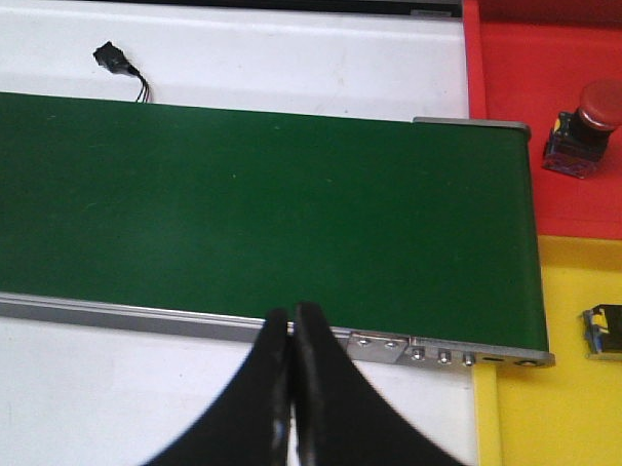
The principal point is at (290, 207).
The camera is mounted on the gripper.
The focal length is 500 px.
What are the components, in cm, of the vector that starts at the fingertips and ends at the red button? Use camera axes x forward, y left, z up. (22.5, -20.4, 10.0)
